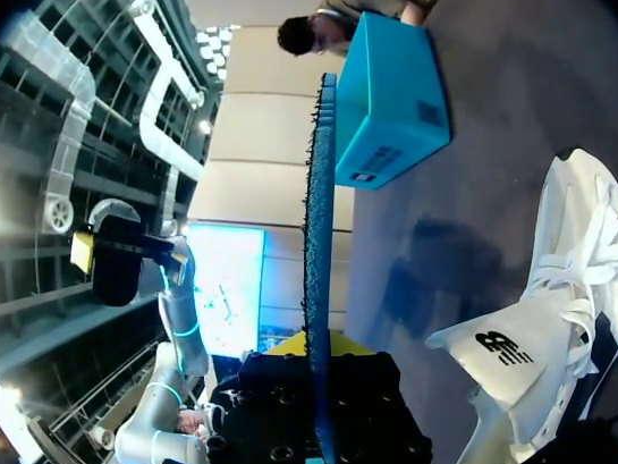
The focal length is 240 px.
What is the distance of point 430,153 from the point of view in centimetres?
36.6

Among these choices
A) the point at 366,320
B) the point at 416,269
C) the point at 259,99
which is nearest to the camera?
the point at 416,269

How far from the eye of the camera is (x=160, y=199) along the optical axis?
557.5 centimetres

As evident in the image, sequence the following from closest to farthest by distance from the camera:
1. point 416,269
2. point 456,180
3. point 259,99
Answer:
point 456,180
point 416,269
point 259,99

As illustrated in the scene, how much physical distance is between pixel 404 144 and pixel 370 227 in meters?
0.352

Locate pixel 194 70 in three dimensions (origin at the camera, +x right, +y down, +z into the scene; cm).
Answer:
(-300.8, -420.1, 464.1)

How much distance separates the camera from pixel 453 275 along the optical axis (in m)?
0.295

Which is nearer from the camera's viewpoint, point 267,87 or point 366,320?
point 366,320

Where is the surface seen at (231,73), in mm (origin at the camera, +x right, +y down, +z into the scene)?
(-809, -1641, 1977)

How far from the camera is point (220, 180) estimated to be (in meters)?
1.999

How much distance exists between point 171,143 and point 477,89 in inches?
244.07

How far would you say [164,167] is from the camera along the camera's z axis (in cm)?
536.4

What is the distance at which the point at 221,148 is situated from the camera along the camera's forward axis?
209.8 centimetres

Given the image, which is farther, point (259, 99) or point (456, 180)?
point (259, 99)

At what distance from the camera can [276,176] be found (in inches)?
82.10

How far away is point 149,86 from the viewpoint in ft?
11.946

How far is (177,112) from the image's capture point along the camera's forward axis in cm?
515.3

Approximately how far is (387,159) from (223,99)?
7.724ft

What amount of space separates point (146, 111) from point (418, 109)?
221.15 inches

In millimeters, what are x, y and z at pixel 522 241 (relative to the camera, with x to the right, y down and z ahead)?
(222, 6, 175)

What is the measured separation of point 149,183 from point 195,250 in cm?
495.1

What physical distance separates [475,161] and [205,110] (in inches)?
280.03

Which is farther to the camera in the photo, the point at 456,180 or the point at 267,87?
the point at 267,87
